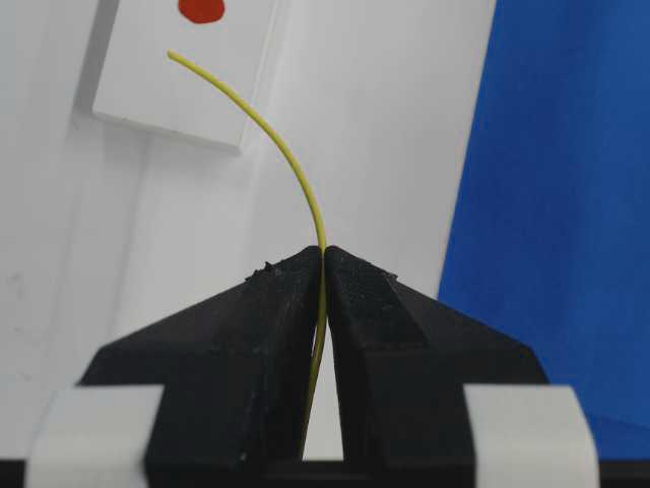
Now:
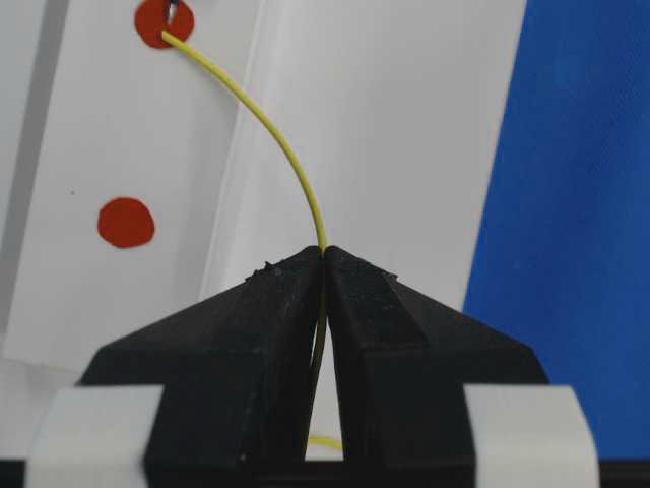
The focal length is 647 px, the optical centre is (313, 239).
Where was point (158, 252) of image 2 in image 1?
[226, 29]
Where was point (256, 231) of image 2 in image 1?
[301, 37]
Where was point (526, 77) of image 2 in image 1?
out of view
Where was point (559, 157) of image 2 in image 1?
out of view
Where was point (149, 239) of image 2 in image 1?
[219, 17]
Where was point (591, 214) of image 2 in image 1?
[577, 45]
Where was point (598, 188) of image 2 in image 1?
[583, 24]
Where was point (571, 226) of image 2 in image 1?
[561, 54]
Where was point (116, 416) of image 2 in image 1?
on the gripper
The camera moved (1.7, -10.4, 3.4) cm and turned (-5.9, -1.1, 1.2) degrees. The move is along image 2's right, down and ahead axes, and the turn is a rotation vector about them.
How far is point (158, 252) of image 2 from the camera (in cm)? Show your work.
In image 1: (226, 29)
Lens distortion: small
With the camera's turn undone = (226, 29) rotated by (5.9, 1.1, -1.2) degrees = (230, -45)
Shift in y = -45 - 252 = -297 px
Pixels from centre = -45 - 239 = -284 px
Depth = (focal length * move down - pixels from centre * move ahead) / shift = (647 * (-10.4) - (-284) * 3.4) / (-297) = (-6728.8 - (-965.6)) / (-297) = -5763.2 / (-297) = 19.4 cm
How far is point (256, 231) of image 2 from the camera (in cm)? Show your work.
In image 1: (301, 37)
Lens distortion: small
With the camera's turn undone = (301, 37) rotated by (5.9, 1.1, -1.2) degrees = (308, -39)
Shift in y = -39 - 231 = -270 px
Pixels from centre = -39 - 239 = -278 px
Depth = (focal length * move down - pixels from centre * move ahead) / shift = (647 * (-10.4) - (-278) * 3.4) / (-270) = (-6728.8 - (-945.2)) / (-270) = -5783.6 / (-270) = 21.4 cm
